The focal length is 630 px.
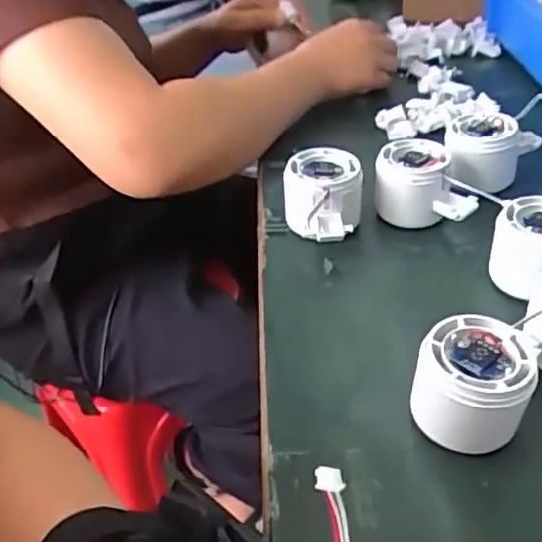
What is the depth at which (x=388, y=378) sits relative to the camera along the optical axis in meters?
0.502

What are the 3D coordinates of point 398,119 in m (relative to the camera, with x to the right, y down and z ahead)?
(0.127, -0.151, 0.625)

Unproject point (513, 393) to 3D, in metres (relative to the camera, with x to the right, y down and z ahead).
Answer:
(0.116, 0.059, 0.294)

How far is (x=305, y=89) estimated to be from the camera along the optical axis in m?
0.685

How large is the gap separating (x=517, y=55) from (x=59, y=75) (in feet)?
1.690

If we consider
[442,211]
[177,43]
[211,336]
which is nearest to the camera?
[442,211]

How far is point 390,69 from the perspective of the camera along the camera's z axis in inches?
27.46

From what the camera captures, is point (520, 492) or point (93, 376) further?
point (93, 376)

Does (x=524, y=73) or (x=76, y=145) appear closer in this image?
(x=76, y=145)

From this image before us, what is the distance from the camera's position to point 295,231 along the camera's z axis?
19.56 inches

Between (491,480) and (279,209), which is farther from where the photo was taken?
(279,209)

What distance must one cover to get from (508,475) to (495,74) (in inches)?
22.33

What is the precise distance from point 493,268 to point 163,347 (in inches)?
14.85

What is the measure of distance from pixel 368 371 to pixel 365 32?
1.196 ft

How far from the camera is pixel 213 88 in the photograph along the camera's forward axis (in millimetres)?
542

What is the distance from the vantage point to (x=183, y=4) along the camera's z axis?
1.216 metres

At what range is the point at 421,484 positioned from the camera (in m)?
0.311

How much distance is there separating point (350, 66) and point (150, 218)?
283 millimetres

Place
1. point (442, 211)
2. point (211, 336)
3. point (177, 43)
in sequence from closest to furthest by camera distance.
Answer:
point (442, 211), point (211, 336), point (177, 43)

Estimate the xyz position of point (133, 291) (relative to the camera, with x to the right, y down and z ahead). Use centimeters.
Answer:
(-15.4, 2.3, 71.9)

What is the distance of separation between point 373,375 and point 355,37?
36.5cm

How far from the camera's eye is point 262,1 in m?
0.722

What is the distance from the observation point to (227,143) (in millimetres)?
543
